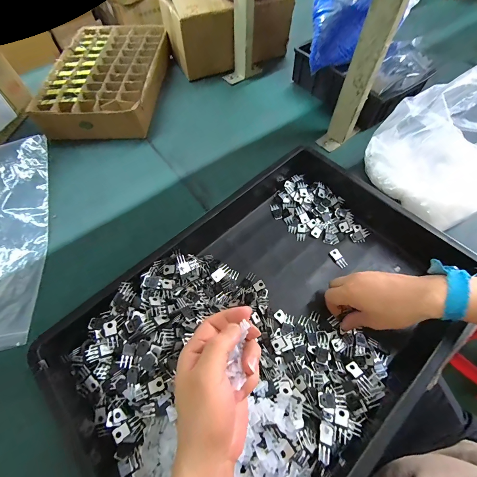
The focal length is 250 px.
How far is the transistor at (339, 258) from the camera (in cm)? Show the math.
Edges: (332, 250), (345, 267)
Physical size ≈ 3.8 cm
Apparent size = sqrt((345 - 332)^2 + (267 - 250)^2) = 21 px
Distance from the camera = focal length * physical size / apparent size = 250 * 3.8 / 21 = 45.2 cm
